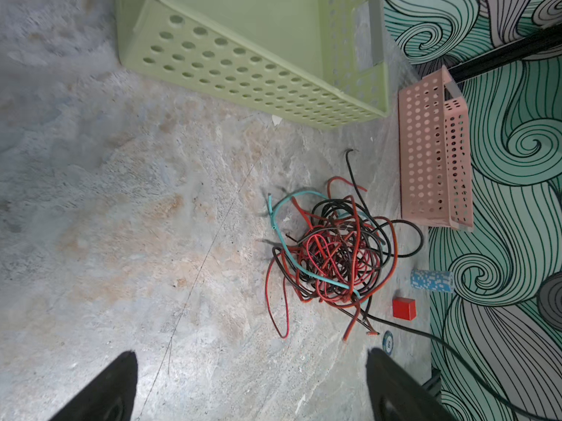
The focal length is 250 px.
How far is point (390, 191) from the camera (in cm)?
48.9
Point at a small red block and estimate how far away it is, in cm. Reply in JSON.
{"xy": [404, 305], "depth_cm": 45.5}
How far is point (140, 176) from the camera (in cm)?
19.2
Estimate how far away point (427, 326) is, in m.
0.59
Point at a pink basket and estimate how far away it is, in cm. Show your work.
Location: (434, 124)
Endpoints: (433, 72), (437, 226)
Size in pixels = √((437 - 433)² + (226 - 72)²) = 154 px
True size ≈ 28.1 cm
Distance = focal length × true size / size in pixels = 250 × 28.1 / 154 = 45.6 cm
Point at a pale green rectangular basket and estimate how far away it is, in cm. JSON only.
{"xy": [262, 49], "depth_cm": 16.5}
